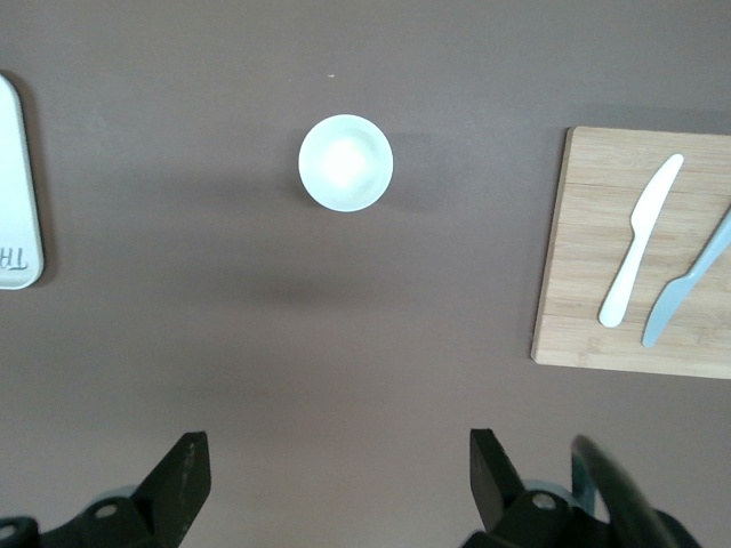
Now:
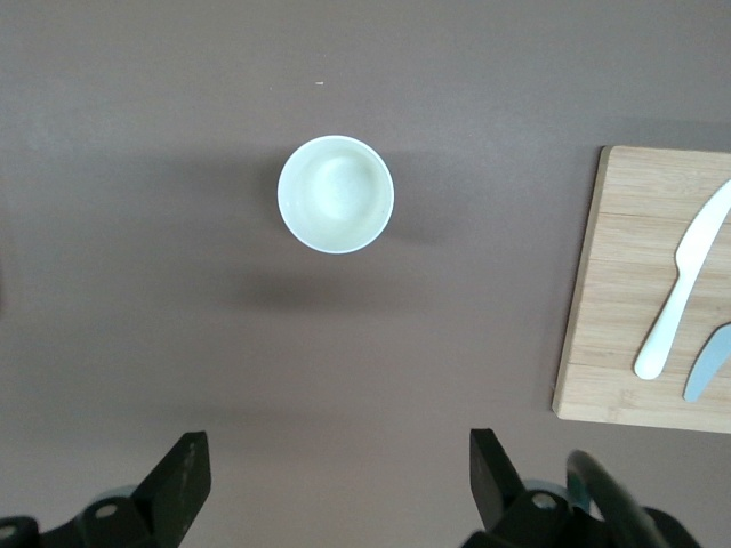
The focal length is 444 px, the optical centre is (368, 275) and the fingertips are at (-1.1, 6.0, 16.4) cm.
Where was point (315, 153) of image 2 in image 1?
[329, 131]
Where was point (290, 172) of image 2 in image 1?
[308, 148]
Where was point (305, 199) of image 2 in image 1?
[319, 170]
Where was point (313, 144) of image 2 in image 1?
[327, 122]
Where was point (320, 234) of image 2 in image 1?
[331, 198]
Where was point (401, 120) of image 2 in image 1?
[399, 106]
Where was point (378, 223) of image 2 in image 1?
[379, 187]
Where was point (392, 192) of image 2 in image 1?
[391, 165]
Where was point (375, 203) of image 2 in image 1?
[377, 173]
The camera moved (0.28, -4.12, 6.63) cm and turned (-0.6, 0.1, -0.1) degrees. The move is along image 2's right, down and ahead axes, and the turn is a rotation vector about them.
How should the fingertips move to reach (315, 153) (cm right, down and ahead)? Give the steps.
In image 1: (329, 131)
Lens distortion: small
Without the rotation = (329, 131) rotated by (0.6, -0.1, 0.1) degrees = (328, 126)
Disparity in y = 126 - 153 = -27 px
Pixels from centre = 126 - 275 = -149 px
Depth = (focal length * move down - pixels from centre * move ahead) / disparity = (444 * (-4.12) - (-149) * 6.63) / (-27) = (-1829.28 - (-987.87)) / (-27) = -841.41 / (-27) = 31.2 cm
Right of the camera = (x - centre x) * depth / focal length = (315 - 368) * 31.2 / 444 = -3.7 cm
Down from the camera = (y - centre y) * depth / focal length = (153 - 275) * 31.2 / 444 = -8.6 cm
From the fingertips = (right, down, depth) - fingertips = (-3.7, -8.6, 31.2) - (-1.1, 6.0, 16.4) = (-2.6, -14.6, 14.8) cm
Between the fingers? no
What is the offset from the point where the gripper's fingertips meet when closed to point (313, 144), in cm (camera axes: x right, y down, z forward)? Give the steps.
In image 1: (327, 122)
Lens distortion: small
Without the rotation = (327, 122) rotated by (0.6, -0.1, 0.1) degrees = (326, 117)
Disparity in y = 117 - 144 = -27 px
Pixels from centre = 117 - 275 = -158 px
Depth = (focal length * move down - pixels from centre * move ahead) / disparity = (444 * (-4.12) - (-158) * 6.63) / (-27) = (-1829.28 - (-1047.54)) / (-27) = -781.74 / (-27) = 29.0 cm
Right of the camera = (x - centre x) * depth / focal length = (313 - 368) * 29.0 / 444 = -3.6 cm
Down from the camera = (y - centre y) * depth / focal length = (144 - 275) * 29.0 / 444 = -8.6 cm
From the fingertips = (right, down, depth) - fingertips = (-3.6, -8.6, 29.0) - (-1.1, 6.0, 16.4) = (-2.5, -14.6, 12.6) cm
Between the fingers? no
